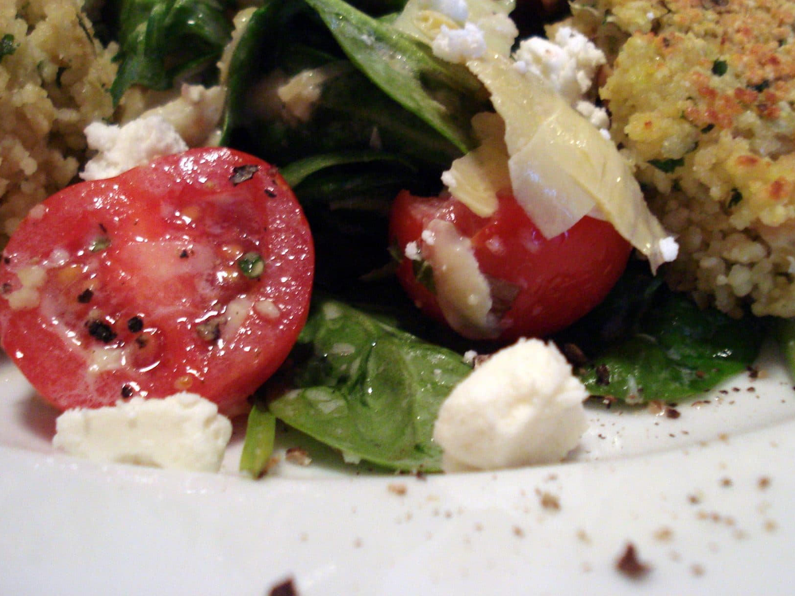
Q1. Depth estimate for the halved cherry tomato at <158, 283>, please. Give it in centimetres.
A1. Approx. 10.1 centimetres

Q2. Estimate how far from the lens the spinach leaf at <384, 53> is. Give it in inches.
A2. Approx. 4.5 inches

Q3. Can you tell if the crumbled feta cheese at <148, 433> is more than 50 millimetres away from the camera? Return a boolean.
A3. True

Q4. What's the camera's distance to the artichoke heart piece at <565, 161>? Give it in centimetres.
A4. Approx. 10.3 centimetres

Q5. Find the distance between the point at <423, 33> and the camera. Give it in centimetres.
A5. Approx. 11.7 centimetres

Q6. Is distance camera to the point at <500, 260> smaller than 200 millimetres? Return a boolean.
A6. True

